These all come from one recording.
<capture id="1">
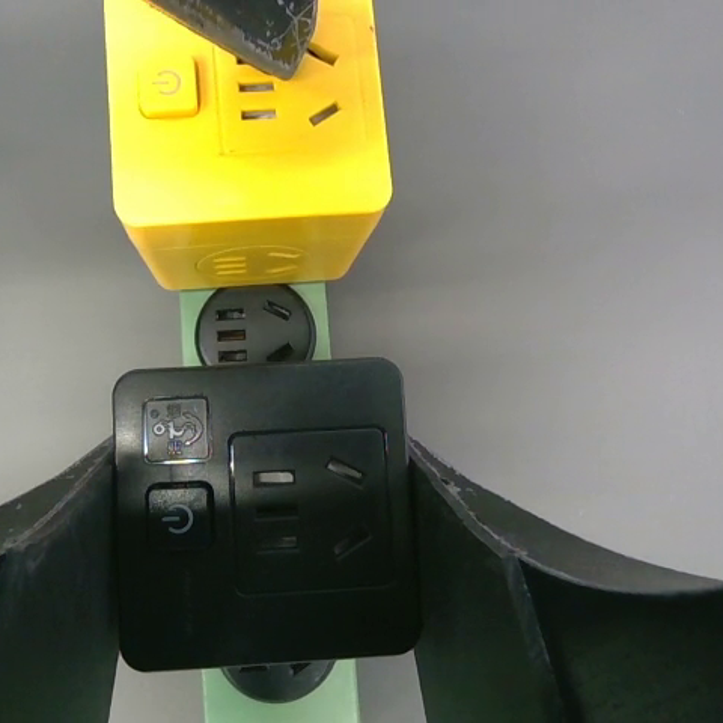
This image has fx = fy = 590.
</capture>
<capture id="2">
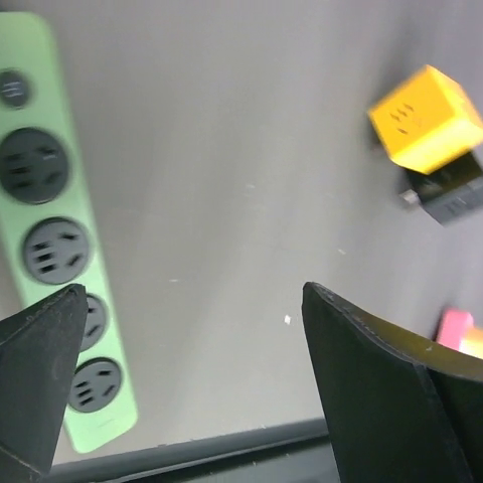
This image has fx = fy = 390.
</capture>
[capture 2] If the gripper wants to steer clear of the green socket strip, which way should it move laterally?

right

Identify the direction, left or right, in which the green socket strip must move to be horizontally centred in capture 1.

right

